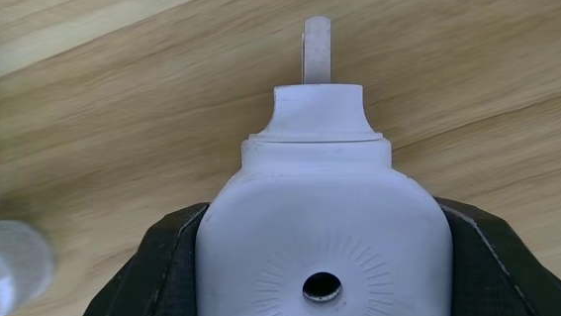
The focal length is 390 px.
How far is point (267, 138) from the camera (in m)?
0.084
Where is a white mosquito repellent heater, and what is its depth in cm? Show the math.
Location: (323, 281)
Endpoints: (205, 213), (443, 213)
Size in the image = 443 − 205 = 238 px
Actual size ≈ 5.1 cm
Distance from the camera = focal length × actual size ÷ size in the image = 390 × 5.1 ÷ 238 = 8.4 cm
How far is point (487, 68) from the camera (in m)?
0.115
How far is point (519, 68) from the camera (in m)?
0.115
